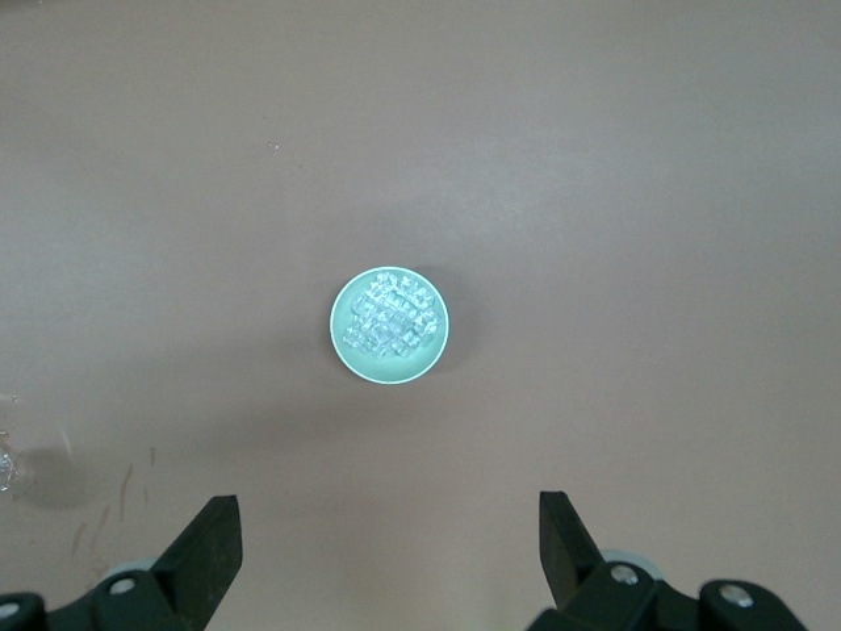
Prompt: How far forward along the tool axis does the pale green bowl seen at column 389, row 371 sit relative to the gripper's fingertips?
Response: 431 mm.

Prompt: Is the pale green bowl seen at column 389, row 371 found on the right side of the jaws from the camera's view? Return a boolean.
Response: False

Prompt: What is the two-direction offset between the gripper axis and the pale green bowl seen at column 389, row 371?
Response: Left 25 mm, down 53 mm.

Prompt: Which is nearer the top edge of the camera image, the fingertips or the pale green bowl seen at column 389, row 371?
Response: The pale green bowl seen at column 389, row 371.

